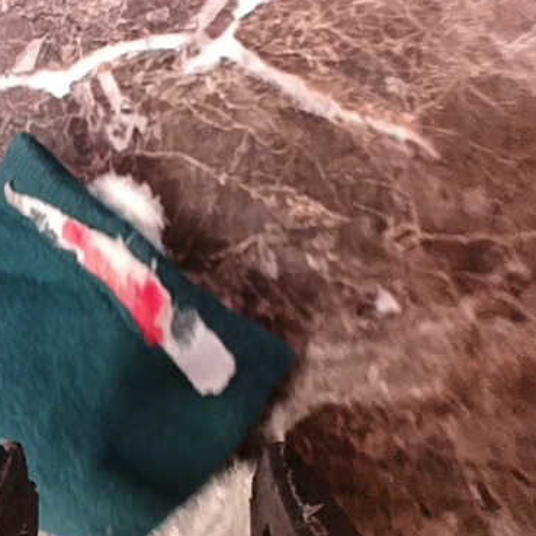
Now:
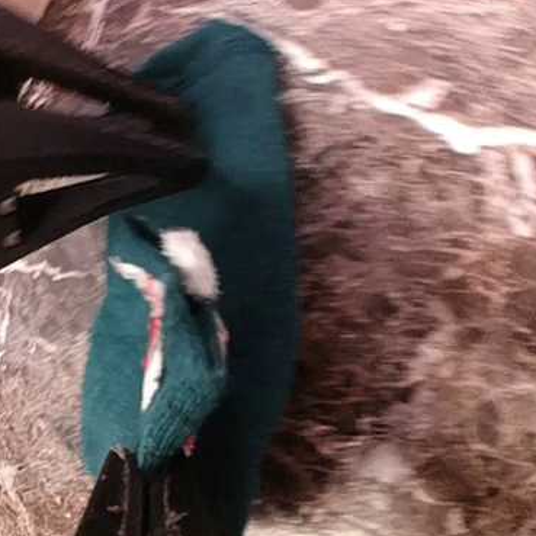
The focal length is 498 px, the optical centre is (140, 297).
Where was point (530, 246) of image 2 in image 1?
[129, 156]
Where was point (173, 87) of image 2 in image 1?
out of view
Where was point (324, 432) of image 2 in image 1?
hidden
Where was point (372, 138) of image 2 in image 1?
out of view
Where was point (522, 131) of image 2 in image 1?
[102, 51]
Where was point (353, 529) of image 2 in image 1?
hidden
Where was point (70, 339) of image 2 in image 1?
out of view
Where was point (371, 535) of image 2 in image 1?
hidden
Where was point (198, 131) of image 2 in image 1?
out of view
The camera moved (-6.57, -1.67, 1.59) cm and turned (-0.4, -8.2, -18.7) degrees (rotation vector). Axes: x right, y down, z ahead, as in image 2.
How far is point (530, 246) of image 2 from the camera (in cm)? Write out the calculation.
Match in image 1: (129, 156)
Lens distortion: too large to triangulate
Depth ≈ 8.8 cm
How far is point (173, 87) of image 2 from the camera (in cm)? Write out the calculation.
Match in image 1: out of view, so can't triangulate
Depth ≈ 16.9 cm
